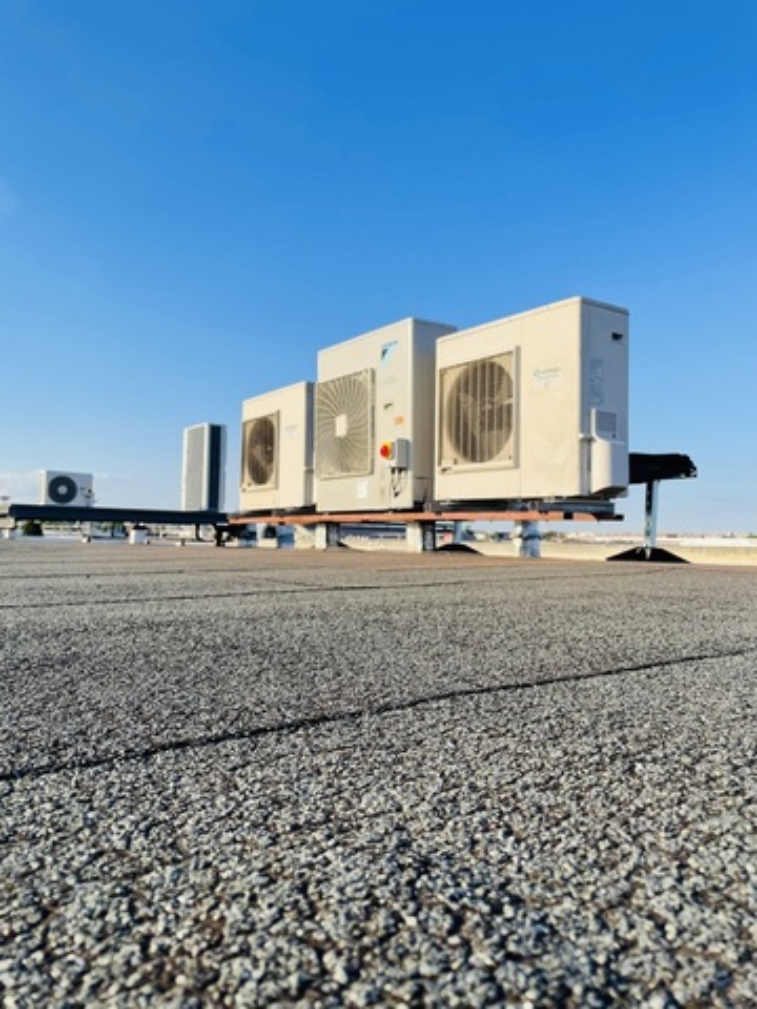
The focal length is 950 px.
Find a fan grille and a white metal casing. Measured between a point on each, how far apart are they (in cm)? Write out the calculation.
Fan grille: at (478, 413), depth ~ 440.9 cm
White metal casing: at (539, 406), depth ~ 410.3 cm
Offset across the image ~ 23.1 cm
Depth offset = 440.9 - 410.3 = 30.6 cm
Distance = sqrt(offset across the image**2 + depth offset**2) = sqrt(23.1**2 + 30.6**2) = 38.3 cm
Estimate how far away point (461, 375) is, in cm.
449.9
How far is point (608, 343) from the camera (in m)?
4.036
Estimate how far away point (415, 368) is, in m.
4.821
